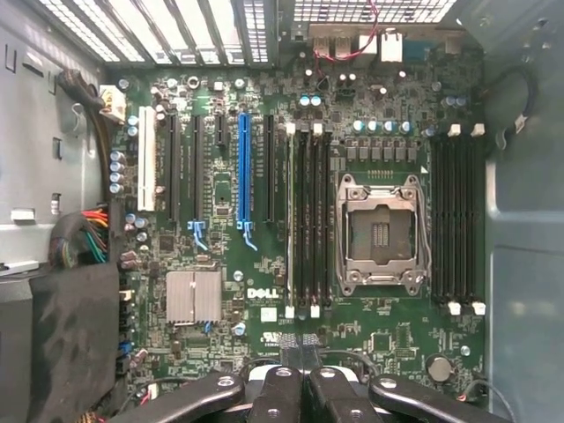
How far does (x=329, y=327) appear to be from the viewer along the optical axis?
300 mm

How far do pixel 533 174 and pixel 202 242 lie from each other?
0.26 metres

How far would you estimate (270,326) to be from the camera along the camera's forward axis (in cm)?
29.9

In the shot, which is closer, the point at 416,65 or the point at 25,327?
the point at 25,327

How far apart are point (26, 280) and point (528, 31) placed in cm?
33.7

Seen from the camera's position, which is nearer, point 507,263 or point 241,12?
point 241,12

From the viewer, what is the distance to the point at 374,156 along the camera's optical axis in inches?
11.68

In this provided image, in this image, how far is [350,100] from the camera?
0.30 metres

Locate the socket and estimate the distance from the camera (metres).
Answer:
[382, 234], 0.299 metres

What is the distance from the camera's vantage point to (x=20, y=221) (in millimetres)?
207

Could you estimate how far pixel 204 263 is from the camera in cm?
29.9

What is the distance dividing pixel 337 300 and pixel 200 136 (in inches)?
7.21

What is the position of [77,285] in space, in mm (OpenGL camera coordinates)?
(-130, -45, -220)

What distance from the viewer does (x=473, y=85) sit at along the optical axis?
0.999ft

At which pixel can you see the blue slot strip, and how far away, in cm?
[245,168], 29.5 cm

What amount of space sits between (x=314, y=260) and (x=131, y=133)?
0.19m

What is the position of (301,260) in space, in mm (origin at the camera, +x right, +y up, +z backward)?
(18, -38, -297)

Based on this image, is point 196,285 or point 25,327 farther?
point 196,285

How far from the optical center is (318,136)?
289mm
